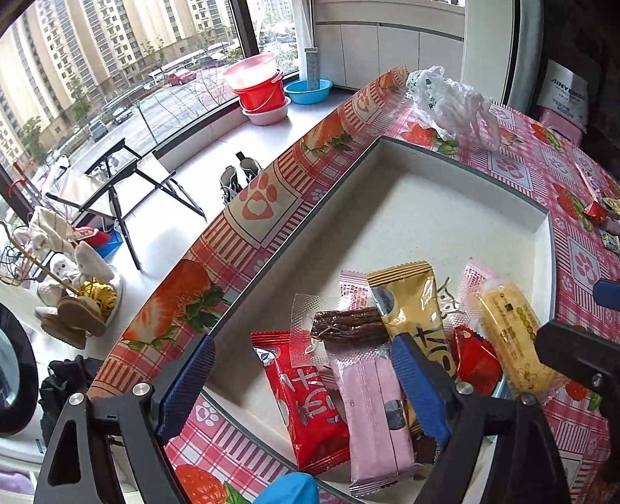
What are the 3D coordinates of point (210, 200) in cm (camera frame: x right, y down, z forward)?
(-46.8, -24.7, 111.8)

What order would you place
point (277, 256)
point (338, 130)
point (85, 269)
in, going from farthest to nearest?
1. point (85, 269)
2. point (338, 130)
3. point (277, 256)

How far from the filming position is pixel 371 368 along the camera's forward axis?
0.120 m

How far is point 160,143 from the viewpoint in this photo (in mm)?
1217

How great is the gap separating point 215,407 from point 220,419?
3.8cm

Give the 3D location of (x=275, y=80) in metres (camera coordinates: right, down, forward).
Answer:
(-0.193, -1.018, 1.244)

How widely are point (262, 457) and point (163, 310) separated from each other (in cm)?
12.5

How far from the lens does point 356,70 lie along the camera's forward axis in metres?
1.448

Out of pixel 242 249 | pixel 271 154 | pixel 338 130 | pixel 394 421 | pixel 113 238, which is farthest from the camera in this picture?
pixel 271 154

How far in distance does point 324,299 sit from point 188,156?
155.6 centimetres

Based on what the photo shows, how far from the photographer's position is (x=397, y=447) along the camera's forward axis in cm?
9.0

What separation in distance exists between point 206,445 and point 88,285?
1.035m

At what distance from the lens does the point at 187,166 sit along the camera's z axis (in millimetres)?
1341

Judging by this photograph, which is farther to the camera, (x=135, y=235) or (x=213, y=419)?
(x=135, y=235)

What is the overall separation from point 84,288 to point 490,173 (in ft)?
4.109

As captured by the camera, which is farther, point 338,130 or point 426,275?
point 338,130

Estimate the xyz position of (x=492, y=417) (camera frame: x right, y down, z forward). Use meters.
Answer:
(0.056, 0.048, 0.049)

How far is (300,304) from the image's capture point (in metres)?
0.178

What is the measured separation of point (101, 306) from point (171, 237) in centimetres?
44.2

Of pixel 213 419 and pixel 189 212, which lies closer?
pixel 213 419

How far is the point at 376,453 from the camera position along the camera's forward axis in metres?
0.089

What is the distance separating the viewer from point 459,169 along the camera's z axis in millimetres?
215

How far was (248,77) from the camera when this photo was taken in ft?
3.876
